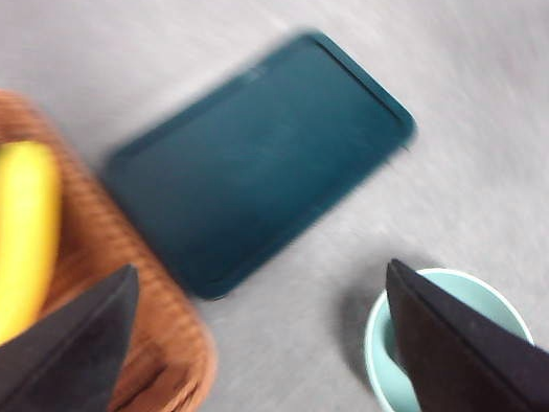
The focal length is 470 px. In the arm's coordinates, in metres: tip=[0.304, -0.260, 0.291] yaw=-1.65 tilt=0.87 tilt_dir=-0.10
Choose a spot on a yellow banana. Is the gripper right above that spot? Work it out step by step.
Yellow banana: at (22, 208)
Spot straight below the gripper: (258, 379)
Error right in the picture ≈ -0.170 m
Error up in the picture ≈ 0.105 m
Picture right, in the arm's axes = (cos(yaw), sin(yaw)) = (cos(-1.65), sin(-1.65)) = (-0.079, -0.997)
Picture up, in the arm's axes = (-sin(yaw), cos(yaw)) = (0.997, -0.079)
Move = error right × picture right + error up × picture up = -0.170 × (-0.079, -0.997) + 0.105 × (0.997, -0.079) = (0.118, 0.161) m
New position = tip + move = (0.304, -0.260) + (0.118, 0.161) = (0.422, -0.099) m
Distance to move = √(0.118² + 0.161²) = 0.200 m
Lined up (within 0.02 m)? 0.200 ≥ 0.02, so no
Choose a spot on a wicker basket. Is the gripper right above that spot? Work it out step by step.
Wicker basket: at (166, 375)
Spot straight below the gripper: (258, 379)
Error right in the picture ≈ -0.064 m
Error up in the picture ≈ 0.000 m
Picture right, in the arm's axes = (cos(yaw), sin(yaw)) = (cos(-1.65), sin(-1.65)) = (-0.079, -0.997)
Picture up, in the arm's axes = (-sin(yaw), cos(yaw)) = (0.997, -0.079)
Move = error right × picture right + error up × picture up = -0.064 × (-0.079, -0.997) + 0.000 × (0.997, -0.079) = (0.005, 0.064) m
New position = tip + move = (0.304, -0.260) + (0.005, 0.064) = (0.309, -0.196) m
Distance to move = √(0.005² + 0.064²) = 0.064 m
Lined up (within 0.02 m)? 0.064 ≥ 0.02, so no
